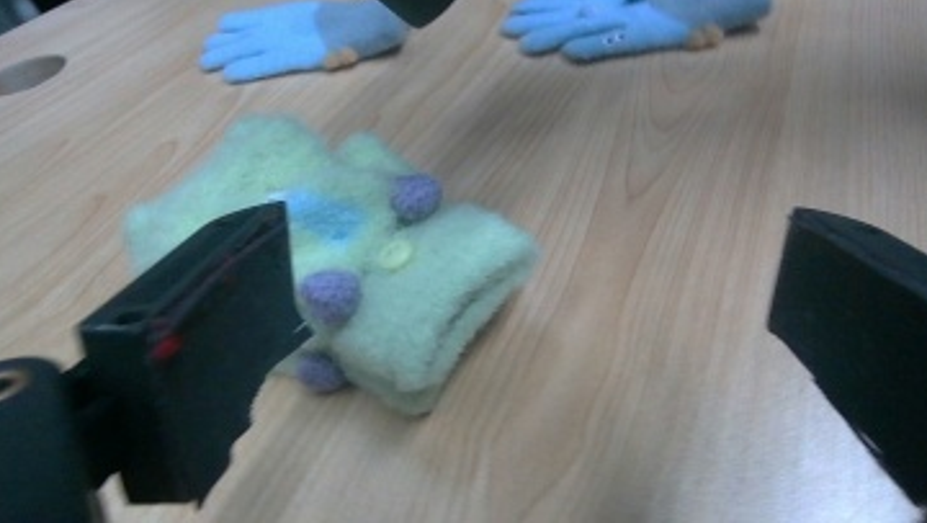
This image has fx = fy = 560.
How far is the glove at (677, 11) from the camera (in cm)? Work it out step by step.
Physical size ≈ 13.9 cm
Opposite edges: (503, 30), (772, 2)
Size in the image = √((772 − 503)² + (30 − 2)²) = 270 px
Distance from the camera = focal length × physical size / size in the image = 560 × 13.9 / 270 = 28.8 cm
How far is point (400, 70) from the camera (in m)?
0.304
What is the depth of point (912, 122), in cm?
22.6
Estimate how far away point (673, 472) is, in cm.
14.2
